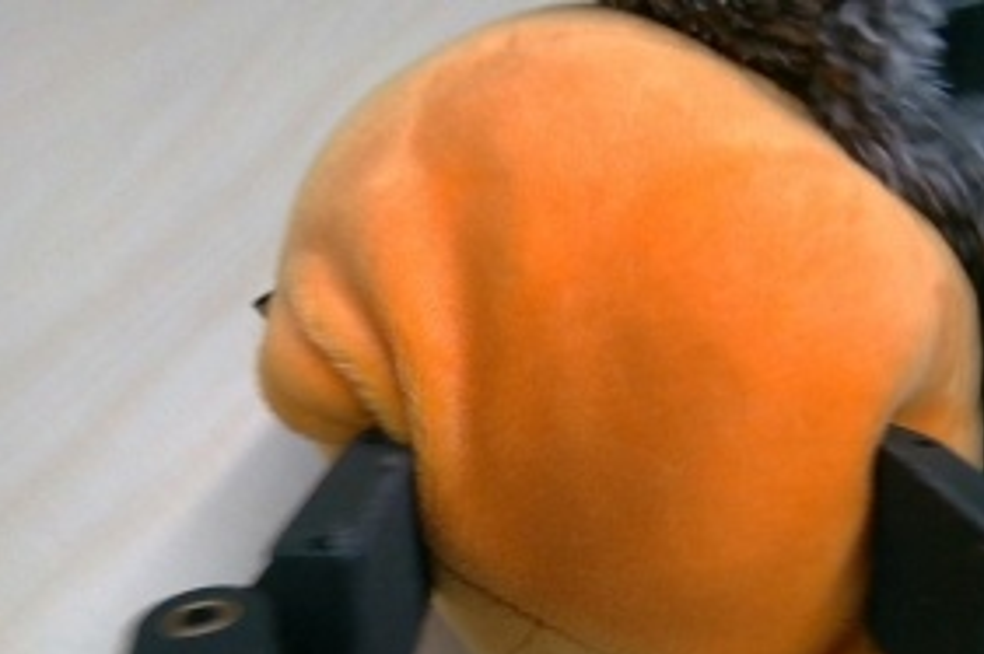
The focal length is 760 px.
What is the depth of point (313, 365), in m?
0.089
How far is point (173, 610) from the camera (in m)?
0.064
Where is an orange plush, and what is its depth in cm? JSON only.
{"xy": [625, 302], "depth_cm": 7.9}
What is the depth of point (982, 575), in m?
0.069
